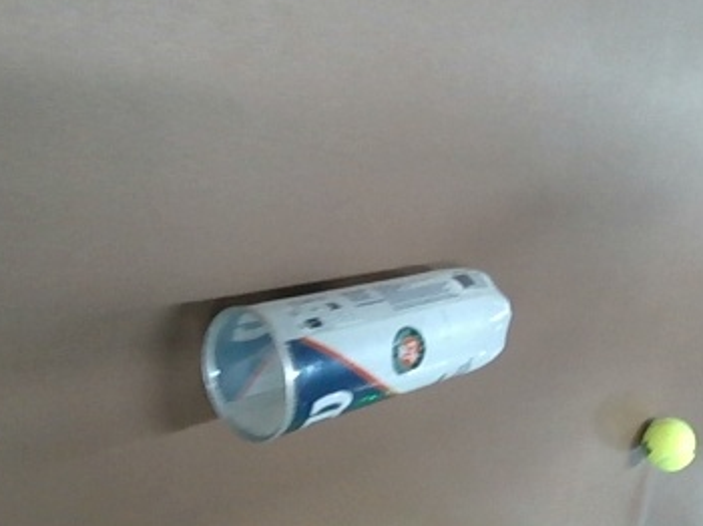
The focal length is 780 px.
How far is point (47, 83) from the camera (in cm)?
33.2
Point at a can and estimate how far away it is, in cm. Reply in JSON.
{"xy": [290, 364], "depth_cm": 40.8}
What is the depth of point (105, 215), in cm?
37.2
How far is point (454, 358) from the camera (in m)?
0.511
